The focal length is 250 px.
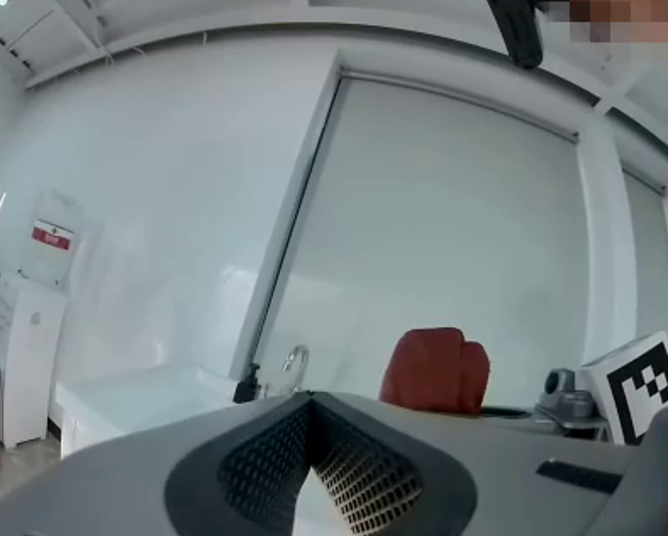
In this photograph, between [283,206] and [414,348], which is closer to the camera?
[414,348]

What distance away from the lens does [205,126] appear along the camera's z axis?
1116 millimetres

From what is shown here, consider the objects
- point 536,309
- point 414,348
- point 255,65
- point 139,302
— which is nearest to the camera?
point 414,348

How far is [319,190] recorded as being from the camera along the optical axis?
1190mm

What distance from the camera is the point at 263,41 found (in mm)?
1288

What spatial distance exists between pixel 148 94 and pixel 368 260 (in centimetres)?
174.2

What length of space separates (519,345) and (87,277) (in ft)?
6.798

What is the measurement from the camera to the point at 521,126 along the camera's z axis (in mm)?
1292

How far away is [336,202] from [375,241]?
259 millimetres

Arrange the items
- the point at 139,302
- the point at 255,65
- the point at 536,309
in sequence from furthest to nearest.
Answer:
the point at 255,65 > the point at 536,309 > the point at 139,302

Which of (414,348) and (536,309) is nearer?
(414,348)

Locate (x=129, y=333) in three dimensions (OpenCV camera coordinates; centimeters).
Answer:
(-86.8, 28.2, 87.3)

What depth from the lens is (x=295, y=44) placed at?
1.264 m

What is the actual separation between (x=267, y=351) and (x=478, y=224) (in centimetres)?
112.2

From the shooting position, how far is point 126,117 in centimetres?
117.8

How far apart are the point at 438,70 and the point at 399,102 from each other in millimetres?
324

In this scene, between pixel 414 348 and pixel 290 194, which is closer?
pixel 414 348

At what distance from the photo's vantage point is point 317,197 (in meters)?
1.182

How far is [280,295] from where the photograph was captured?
107.3 cm

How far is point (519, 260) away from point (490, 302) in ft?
0.887

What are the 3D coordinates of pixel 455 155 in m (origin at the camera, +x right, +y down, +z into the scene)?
(0.642, -0.587, 1.231)

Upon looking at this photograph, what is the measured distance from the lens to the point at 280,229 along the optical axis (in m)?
1.056

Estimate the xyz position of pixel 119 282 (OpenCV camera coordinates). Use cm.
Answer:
(-96.9, 6.4, 92.7)
